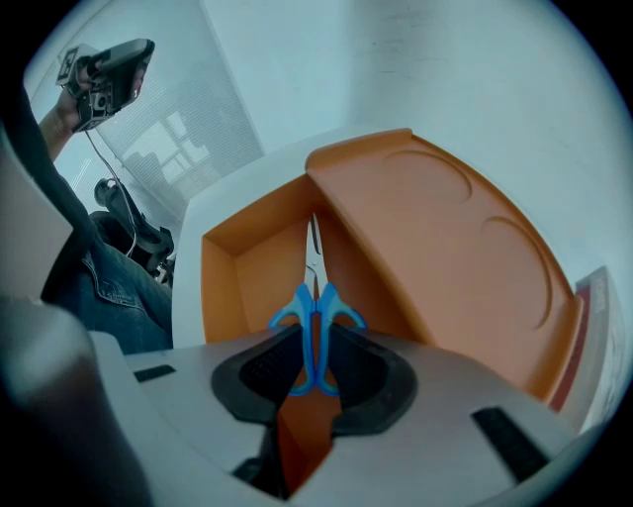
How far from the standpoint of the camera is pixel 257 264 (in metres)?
0.17

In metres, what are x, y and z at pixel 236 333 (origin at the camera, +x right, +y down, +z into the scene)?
(-0.073, 0.075, 0.117)

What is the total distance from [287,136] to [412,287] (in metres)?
1.09

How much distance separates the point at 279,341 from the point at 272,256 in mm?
107

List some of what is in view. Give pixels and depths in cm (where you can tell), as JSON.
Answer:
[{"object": "slanted orange lid", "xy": [445, 247], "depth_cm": 8.0}, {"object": "orange container", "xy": [241, 271], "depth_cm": 16.7}, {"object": "scissors", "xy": [316, 323]}]

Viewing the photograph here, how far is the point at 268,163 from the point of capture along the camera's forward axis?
0.32 metres

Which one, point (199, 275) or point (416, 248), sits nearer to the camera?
point (416, 248)

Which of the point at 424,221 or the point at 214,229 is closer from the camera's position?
the point at 424,221

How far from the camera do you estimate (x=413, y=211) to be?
96 mm

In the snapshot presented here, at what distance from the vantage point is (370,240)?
0.09m

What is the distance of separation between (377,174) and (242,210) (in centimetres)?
13.5

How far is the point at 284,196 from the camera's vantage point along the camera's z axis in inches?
5.98

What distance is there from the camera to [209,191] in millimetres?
318

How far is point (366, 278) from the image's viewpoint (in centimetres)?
13.7

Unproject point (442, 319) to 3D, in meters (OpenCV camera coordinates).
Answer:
(0.068, 0.037, 0.063)

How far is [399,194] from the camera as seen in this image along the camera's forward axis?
0.11m

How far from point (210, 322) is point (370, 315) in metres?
0.13

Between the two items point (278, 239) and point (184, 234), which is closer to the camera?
point (278, 239)
